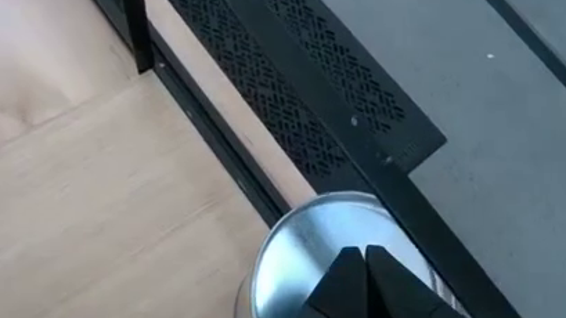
Input: What's the 3D distance the surface at x=122, y=257 to the surface at x=132, y=120, in metres? Answer in a sentence.
Output: distance from the surface at x=122, y=257 to the surface at x=132, y=120 is roughly 0.076 m
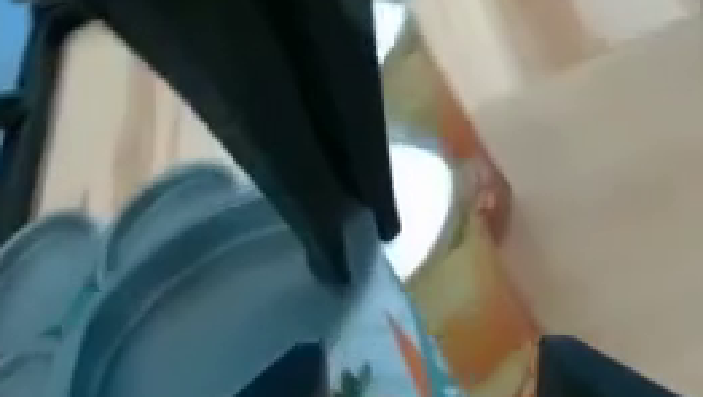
Input: What's the 3D distance the surface at x=28, y=135 to the surface at x=572, y=253, in metres? Answer in a sentence.
Output: distance from the surface at x=28, y=135 to the surface at x=572, y=253 is roughly 0.417 m
